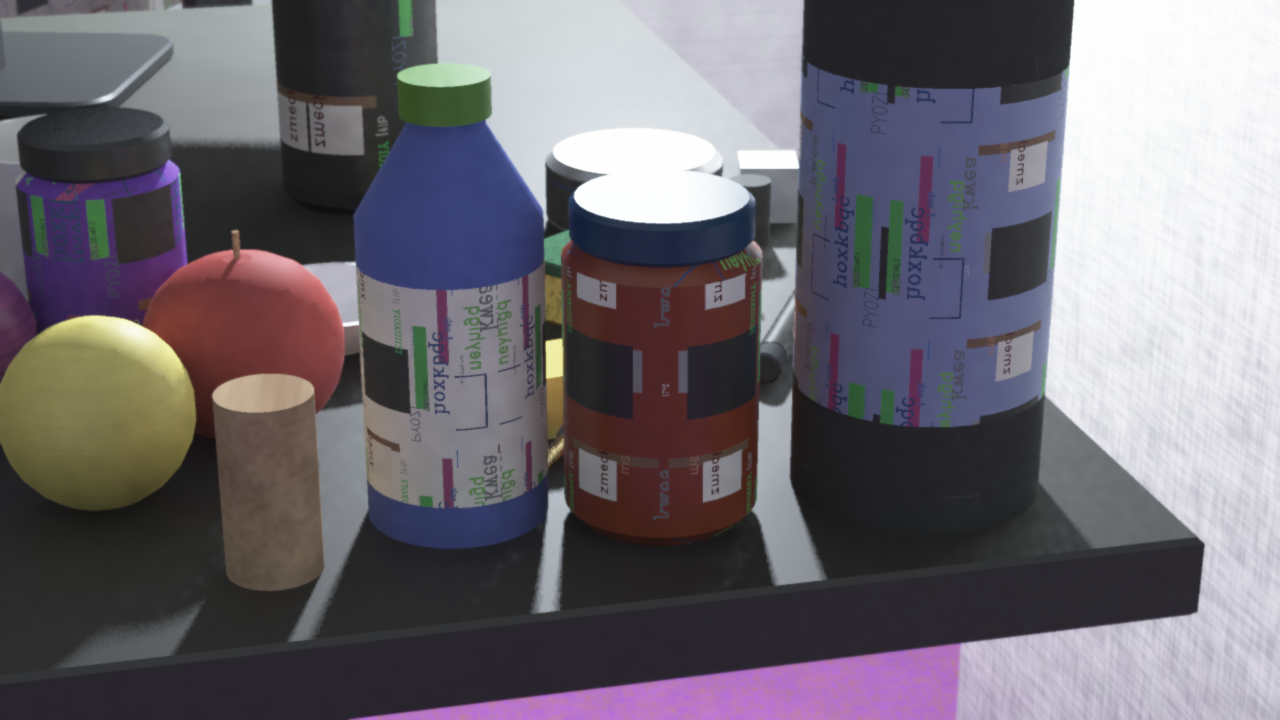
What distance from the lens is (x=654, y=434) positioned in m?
0.706

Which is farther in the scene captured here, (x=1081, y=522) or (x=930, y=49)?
(x=1081, y=522)

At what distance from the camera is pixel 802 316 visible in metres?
0.739

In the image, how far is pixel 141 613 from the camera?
2.241ft

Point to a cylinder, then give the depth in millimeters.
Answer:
(269, 481), 683 millimeters

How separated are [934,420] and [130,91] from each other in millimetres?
693

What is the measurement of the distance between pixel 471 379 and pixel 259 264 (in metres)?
0.124

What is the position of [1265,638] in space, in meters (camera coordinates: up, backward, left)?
(-0.170, -1.326, -0.382)

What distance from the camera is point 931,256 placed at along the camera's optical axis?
69.7 centimetres

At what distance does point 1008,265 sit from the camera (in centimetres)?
70.5

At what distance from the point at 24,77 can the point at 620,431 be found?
68.6 centimetres

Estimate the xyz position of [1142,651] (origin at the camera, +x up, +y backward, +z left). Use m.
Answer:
(-0.201, -1.495, -0.346)

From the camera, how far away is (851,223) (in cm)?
70.5

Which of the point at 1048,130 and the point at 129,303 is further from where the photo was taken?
the point at 129,303

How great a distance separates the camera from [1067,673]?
5.329ft

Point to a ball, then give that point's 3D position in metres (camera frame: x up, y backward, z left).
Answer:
(96, 413), at (-0.018, -0.714, 0.179)

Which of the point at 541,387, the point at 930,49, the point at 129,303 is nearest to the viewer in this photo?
the point at 930,49

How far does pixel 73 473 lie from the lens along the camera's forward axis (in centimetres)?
72.0
